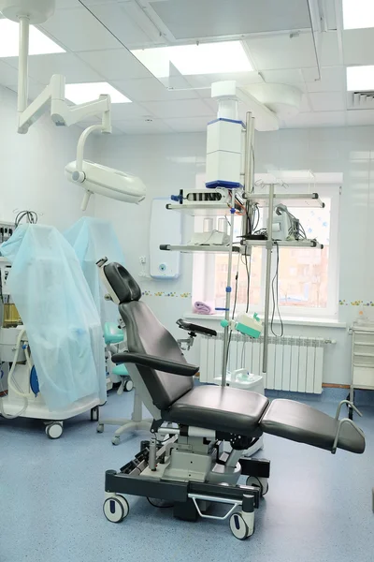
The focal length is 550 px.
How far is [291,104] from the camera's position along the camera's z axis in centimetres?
378

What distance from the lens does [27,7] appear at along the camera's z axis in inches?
84.8

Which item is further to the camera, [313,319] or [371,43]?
[313,319]

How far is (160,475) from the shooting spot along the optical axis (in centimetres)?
266

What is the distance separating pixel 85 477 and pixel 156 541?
31.6 inches

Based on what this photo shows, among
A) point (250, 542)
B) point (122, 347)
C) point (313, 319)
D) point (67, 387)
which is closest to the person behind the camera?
point (250, 542)

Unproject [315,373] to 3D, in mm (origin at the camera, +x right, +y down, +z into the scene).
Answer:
(1163, 833, 4945)

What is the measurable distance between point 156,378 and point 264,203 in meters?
1.65

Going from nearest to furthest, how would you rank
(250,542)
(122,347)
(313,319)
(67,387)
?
(250,542)
(122,347)
(67,387)
(313,319)

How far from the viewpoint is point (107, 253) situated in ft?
16.8

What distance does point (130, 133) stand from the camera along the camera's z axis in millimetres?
5652

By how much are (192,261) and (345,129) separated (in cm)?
191

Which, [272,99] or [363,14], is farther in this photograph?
[272,99]

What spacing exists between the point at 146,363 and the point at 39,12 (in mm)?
1512

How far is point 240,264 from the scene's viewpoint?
5625 mm

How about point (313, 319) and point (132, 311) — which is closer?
point (132, 311)

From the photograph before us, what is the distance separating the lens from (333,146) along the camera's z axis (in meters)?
5.10

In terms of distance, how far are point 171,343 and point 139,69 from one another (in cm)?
205

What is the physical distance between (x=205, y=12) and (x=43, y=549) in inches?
98.1

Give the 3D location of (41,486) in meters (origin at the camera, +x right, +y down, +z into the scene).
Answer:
(-0.77, 1.09, 2.90)

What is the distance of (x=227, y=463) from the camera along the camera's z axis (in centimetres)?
263

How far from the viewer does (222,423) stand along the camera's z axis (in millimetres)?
2391

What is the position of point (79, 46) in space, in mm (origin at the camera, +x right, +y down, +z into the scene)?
(-695, -1507, 3518)
